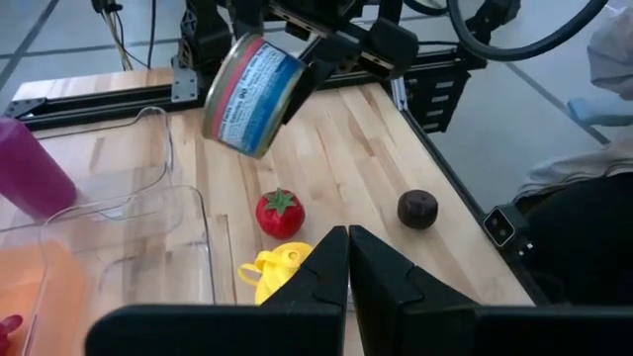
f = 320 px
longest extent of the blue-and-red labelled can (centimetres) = 7
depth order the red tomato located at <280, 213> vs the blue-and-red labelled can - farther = red tomato
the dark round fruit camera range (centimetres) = 45
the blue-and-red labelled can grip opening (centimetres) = 5
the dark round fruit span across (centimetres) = 5
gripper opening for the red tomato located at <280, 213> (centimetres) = 6
